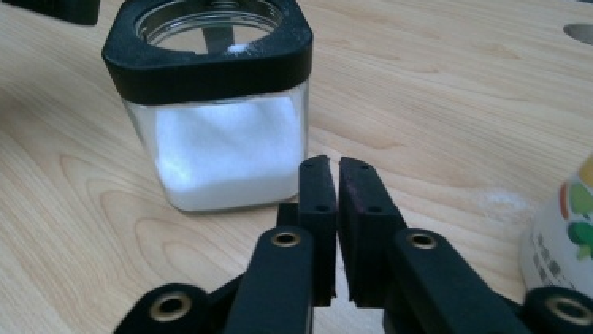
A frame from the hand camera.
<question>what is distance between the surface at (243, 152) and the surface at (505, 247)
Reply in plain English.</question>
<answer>Measured point to point, the surface at (243, 152) and the surface at (505, 247) are 5.0 inches apart.</answer>
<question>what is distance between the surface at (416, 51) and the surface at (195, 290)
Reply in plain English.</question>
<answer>Measured point to point, the surface at (416, 51) and the surface at (195, 290) are 11.2 inches apart.</answer>
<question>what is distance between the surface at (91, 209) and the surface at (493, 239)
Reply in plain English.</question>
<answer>Measured point to point, the surface at (91, 209) and the surface at (493, 239) are 7.7 inches apart.</answer>
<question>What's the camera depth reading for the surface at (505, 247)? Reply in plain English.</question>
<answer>Seen from the camera, the surface at (505, 247) lies at a depth of 6.1 inches.</answer>
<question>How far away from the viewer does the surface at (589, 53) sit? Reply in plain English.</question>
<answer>Seen from the camera, the surface at (589, 53) lies at a depth of 11.3 inches.</answer>
